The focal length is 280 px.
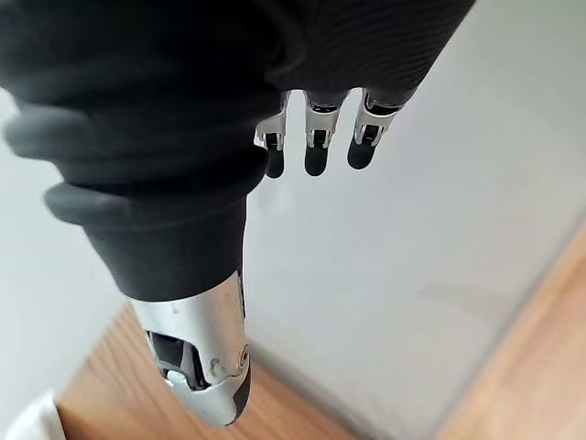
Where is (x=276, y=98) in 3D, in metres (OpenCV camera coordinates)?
(-0.002, -0.029, 0.061)

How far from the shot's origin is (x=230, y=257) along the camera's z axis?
0.254 feet

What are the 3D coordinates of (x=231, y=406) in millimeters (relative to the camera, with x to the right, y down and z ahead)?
(-21, 69, 108)

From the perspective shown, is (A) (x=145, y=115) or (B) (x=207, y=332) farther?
(B) (x=207, y=332)

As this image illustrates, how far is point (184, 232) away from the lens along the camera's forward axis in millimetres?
61

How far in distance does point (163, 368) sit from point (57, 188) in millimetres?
70

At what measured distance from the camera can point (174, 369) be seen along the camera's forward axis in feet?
0.314

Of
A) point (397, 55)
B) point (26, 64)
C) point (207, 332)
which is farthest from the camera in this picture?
point (207, 332)

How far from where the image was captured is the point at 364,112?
13.1cm

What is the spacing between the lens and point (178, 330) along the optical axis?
0.283 ft

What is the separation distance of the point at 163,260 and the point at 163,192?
18 millimetres

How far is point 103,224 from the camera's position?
5.4 cm

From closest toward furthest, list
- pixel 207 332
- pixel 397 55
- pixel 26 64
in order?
1. pixel 26 64
2. pixel 397 55
3. pixel 207 332

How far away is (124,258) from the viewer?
0.205 feet

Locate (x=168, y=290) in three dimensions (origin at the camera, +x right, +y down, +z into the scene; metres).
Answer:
(-0.031, 0.016, 0.073)

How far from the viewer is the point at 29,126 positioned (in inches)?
1.79

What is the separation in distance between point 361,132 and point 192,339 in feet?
0.427

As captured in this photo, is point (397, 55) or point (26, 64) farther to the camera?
point (397, 55)

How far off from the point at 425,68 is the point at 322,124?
0.087m

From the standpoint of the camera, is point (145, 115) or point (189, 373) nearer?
point (145, 115)

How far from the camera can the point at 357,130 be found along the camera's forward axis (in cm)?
15.2

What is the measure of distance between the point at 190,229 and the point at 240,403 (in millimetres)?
88
